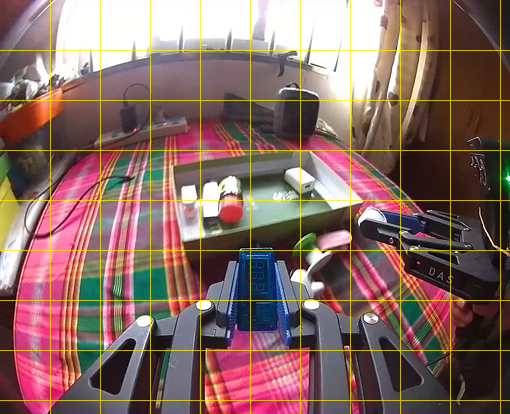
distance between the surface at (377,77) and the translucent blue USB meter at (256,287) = 28.1 in
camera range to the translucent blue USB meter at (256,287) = 4.3 in
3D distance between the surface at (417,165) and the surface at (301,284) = 43.2 in
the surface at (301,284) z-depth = 3.7 in
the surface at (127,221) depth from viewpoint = 8.8 in
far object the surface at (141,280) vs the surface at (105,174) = the surface at (105,174)
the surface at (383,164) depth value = 23.8 in
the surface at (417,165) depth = 29.1 in
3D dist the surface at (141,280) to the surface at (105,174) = 10.1 in
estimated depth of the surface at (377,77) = 16.9 in
